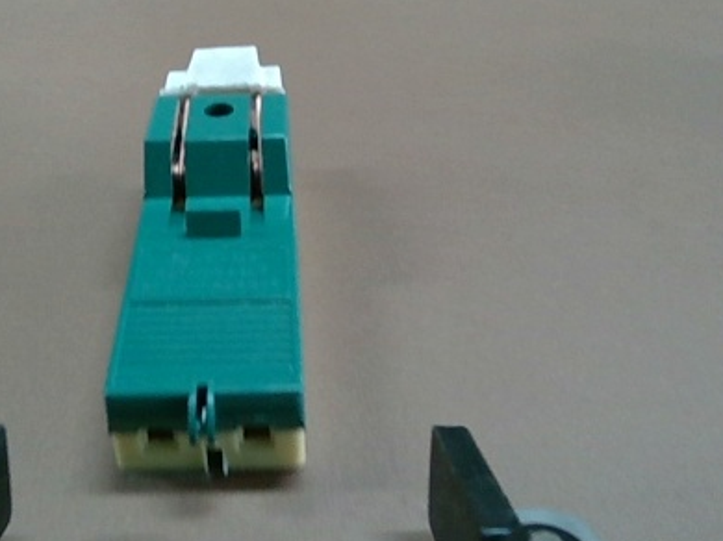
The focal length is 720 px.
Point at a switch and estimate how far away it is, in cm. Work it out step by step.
Location: (210, 301)
Edge pixels: (130, 261), (299, 261)
Span in the image = 299 - 130 = 169 px
Actual span ~ 4.3 cm
Depth = focal length * actual span / span in the image = 720 * 4.3 / 169 = 18.3 cm
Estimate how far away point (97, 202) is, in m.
0.26
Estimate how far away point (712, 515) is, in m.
0.16
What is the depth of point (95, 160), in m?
0.28
